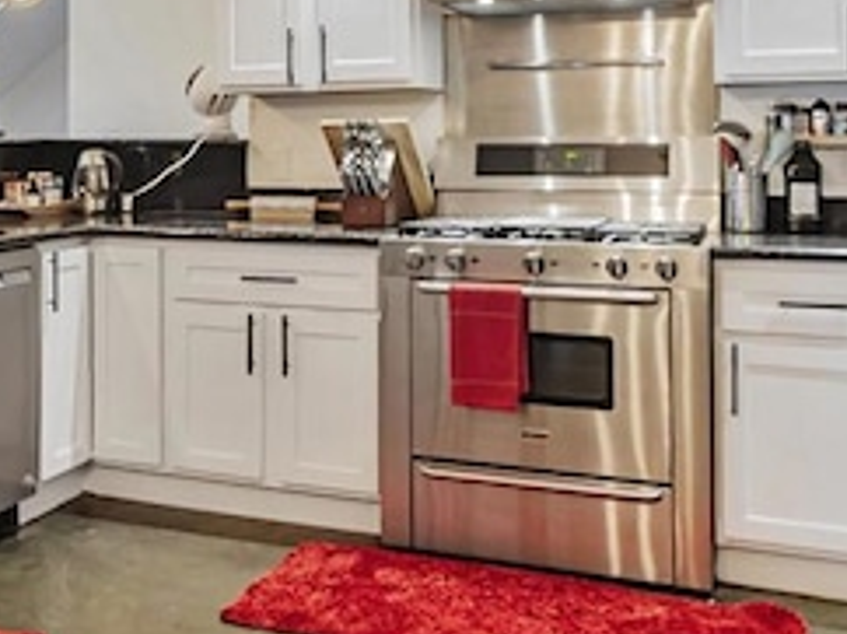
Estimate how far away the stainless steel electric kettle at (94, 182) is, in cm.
471.9
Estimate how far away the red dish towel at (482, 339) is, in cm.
341.2
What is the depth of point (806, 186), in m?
3.672
